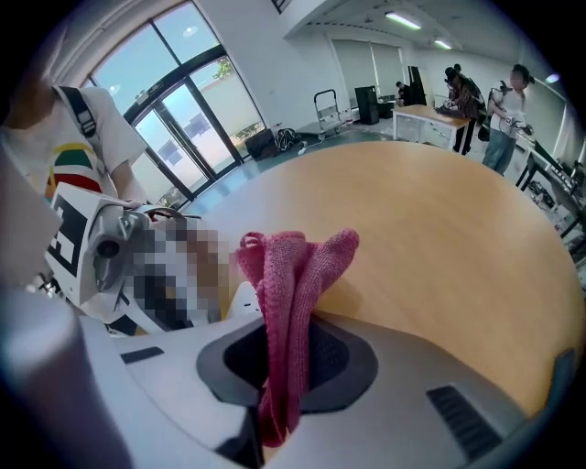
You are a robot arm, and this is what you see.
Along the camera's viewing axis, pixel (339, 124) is 2.19m out.
